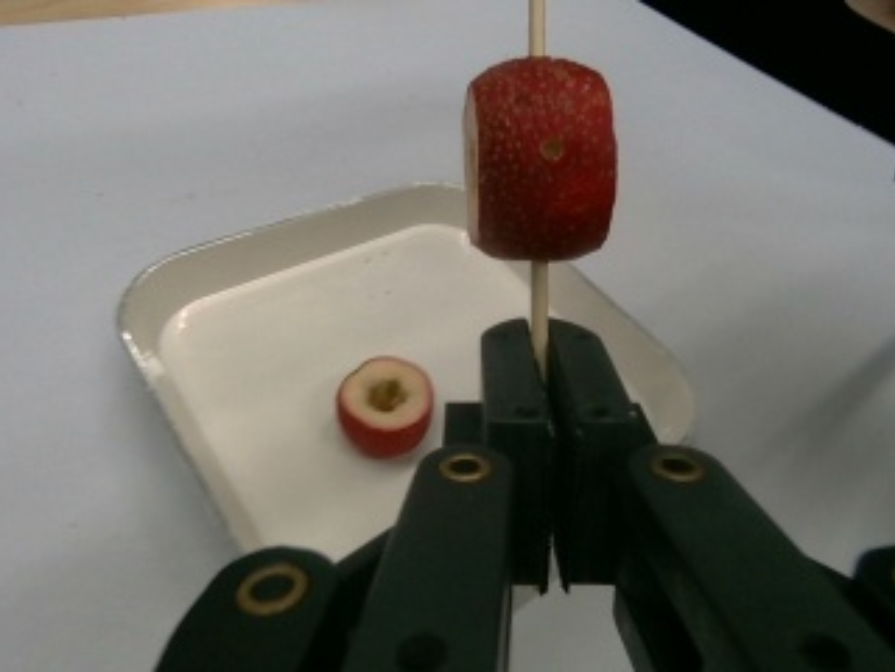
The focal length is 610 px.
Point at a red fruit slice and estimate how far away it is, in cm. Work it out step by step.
Location: (541, 141)
Endpoints: (541, 57), (541, 259)
Span in pixels = 259 − 57 = 202 px
Actual span ≈ 2.9 cm
Distance = focal length × actual span / span in pixels = 610 × 2.9 / 202 = 8.8 cm
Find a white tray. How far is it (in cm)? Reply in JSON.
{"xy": [359, 281], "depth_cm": 23.6}
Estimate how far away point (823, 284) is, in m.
0.29
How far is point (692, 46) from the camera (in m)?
0.48
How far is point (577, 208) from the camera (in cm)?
8.8
